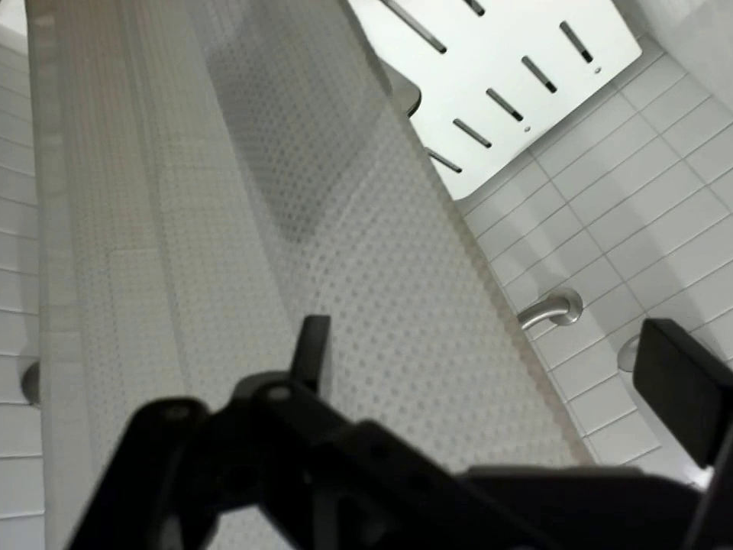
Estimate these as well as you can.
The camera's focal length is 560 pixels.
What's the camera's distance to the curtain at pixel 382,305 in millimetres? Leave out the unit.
284
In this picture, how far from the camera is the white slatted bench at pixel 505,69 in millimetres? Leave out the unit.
1099
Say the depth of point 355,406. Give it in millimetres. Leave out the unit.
261
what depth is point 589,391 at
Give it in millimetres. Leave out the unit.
1150
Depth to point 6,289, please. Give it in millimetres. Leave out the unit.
850
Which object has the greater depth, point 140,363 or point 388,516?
point 140,363
